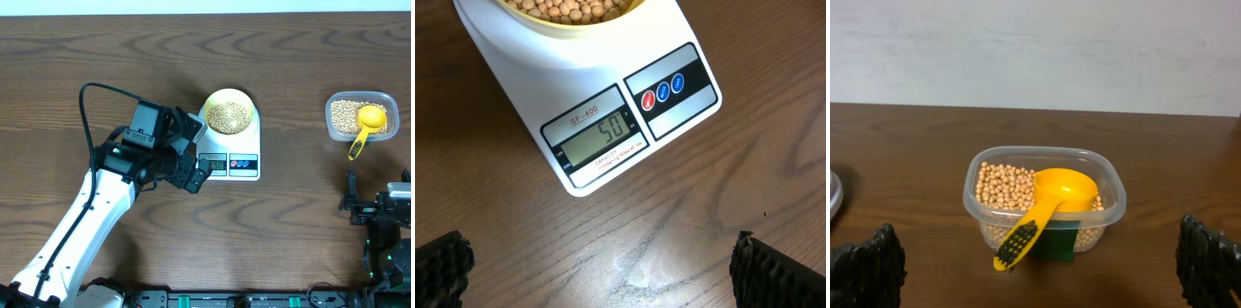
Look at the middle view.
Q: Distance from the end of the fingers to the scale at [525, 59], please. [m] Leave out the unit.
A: 0.145
